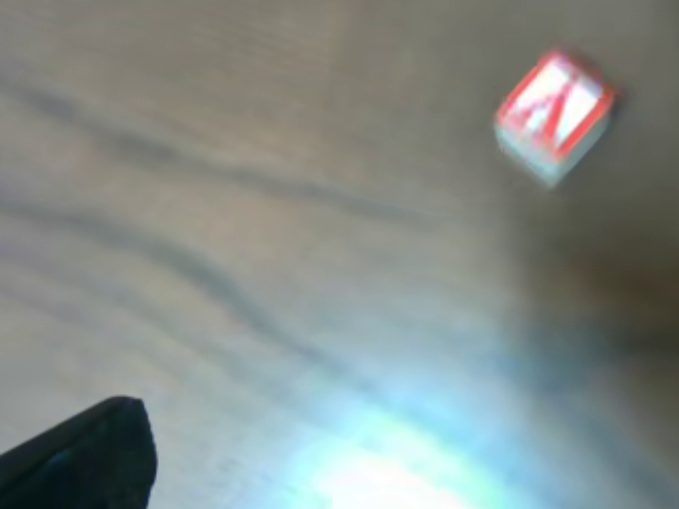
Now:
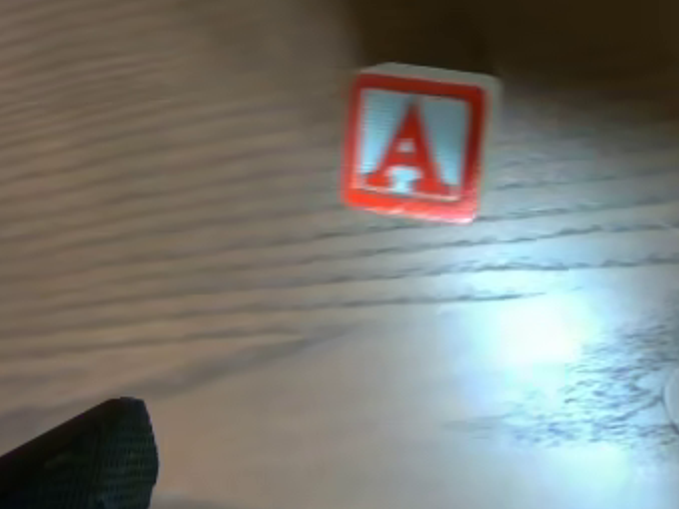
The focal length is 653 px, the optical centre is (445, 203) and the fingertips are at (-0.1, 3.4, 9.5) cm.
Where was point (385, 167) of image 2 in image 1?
[534, 109]
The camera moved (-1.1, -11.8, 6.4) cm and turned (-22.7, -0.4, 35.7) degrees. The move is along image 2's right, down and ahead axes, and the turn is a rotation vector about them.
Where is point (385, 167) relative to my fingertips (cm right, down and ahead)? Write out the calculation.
In image 1: (534, 109)
Lens distortion: small
With the camera's turn undone = (534, 109) rotated by (22.7, 0.4, -35.7) degrees = (382, -214)
Parallax in y = -214 − 167 = -381 px
Pixels from centre = -214 − 203 = -417 px
Depth = (focal length × move down − pixels from centre × move ahead) / parallax = (653 × (-11.8) − (-417) × 6.4) / (-381) = (-7705.4 − (-2668.8)) / (-381) = -5036.6 / (-381) = 13.2 cm
Right of the camera = (x − centre x) × depth / focal length = (385 − 445) × 13.2 / 653 = -1.2 cm
Down from the camera = (y − centre y) × depth / focal length = (167 − 203) × 13.2 / 653 = -0.7 cm
Offset = (right, down, depth) − fingertips = (-1.2, -0.7, 13.2) − (-0.1, 3.4, 9.5) = (-1.1, -4.1, 3.7) cm
Between the fingers? no
